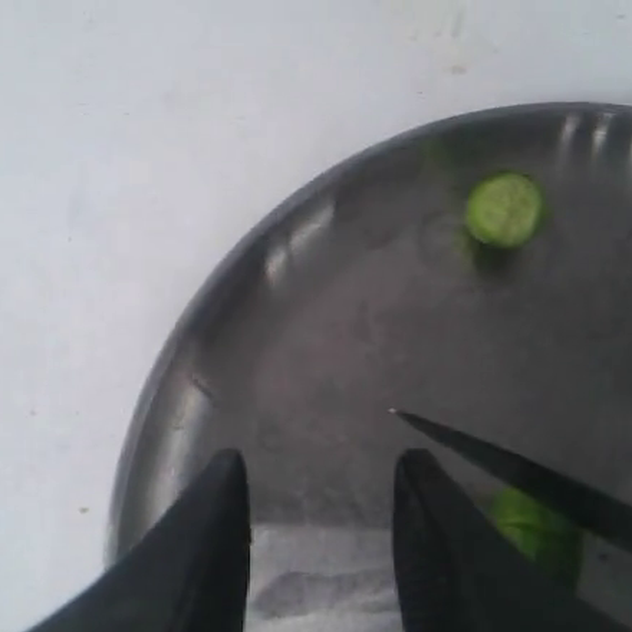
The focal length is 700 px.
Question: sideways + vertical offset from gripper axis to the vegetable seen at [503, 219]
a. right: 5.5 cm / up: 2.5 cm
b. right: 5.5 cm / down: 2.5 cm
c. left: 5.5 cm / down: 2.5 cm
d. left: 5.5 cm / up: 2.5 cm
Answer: a.

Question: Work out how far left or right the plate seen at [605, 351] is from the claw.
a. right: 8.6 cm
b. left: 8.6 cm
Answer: a.

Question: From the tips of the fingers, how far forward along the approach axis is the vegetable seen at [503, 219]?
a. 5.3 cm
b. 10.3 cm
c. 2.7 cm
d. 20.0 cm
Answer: b.

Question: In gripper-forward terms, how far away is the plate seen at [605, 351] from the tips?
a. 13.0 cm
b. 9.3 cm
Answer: b.

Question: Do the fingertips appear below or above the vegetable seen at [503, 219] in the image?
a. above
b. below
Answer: b.

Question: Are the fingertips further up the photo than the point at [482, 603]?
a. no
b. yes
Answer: b.

